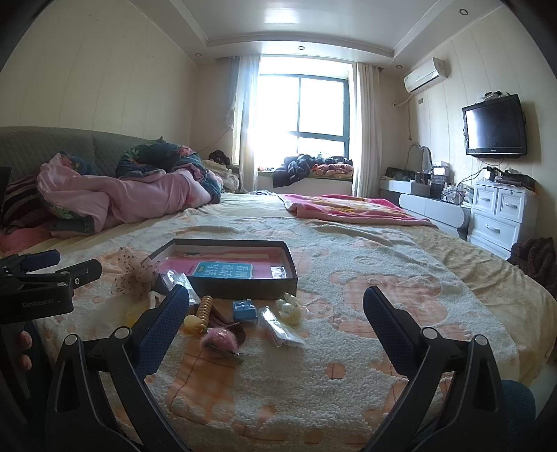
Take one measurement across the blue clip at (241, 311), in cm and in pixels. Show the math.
Actual span ≈ 3.0 cm
Opposite edges: (232, 312), (256, 310)
Span in pixels = √((256 − 232)² + (312 − 310)²) = 24 px
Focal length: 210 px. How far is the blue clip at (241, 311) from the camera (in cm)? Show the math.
Depth = focal length × actual span ÷ span in pixels = 210 × 3.0 ÷ 24 = 26.2 cm
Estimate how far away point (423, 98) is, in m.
1.991
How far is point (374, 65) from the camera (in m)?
2.343
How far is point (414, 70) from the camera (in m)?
1.802
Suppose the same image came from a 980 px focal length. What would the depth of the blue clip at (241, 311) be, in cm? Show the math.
Depth = focal length × actual span ÷ span in pixels = 980 × 3.0 ÷ 24 = 122.5 cm
